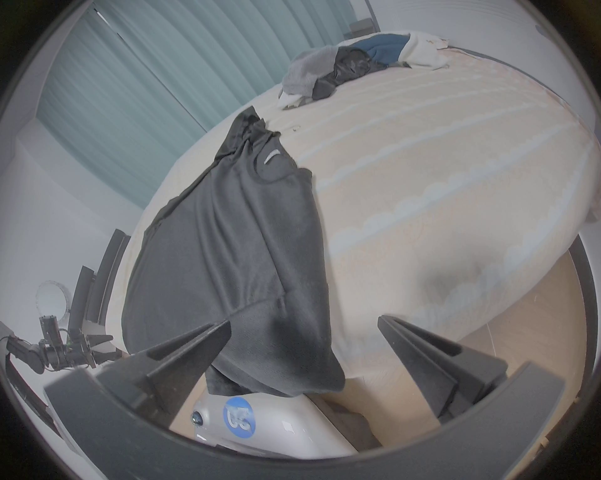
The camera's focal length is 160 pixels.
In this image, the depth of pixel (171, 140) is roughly 121.4 cm.
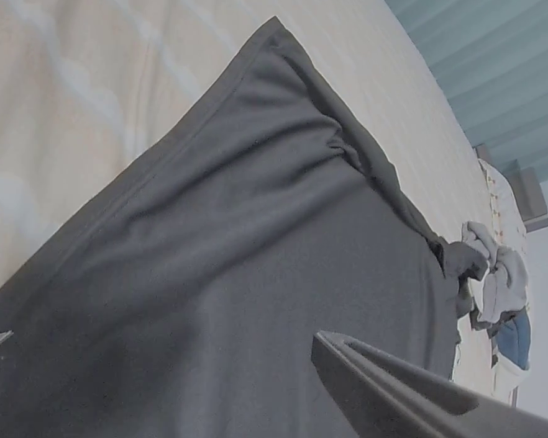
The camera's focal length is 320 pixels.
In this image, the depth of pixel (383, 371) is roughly 8.0 cm.
